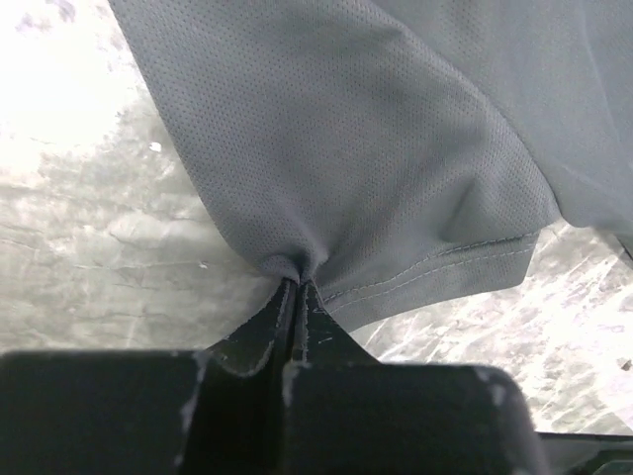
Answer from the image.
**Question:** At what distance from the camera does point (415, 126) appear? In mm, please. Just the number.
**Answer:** 130

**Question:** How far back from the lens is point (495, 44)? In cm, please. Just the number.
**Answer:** 12.3

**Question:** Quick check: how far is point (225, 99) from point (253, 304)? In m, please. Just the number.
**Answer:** 0.077

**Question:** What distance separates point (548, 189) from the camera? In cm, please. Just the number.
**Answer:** 15.4

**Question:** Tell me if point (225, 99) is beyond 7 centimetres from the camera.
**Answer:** yes

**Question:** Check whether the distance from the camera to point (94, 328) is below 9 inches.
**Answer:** yes

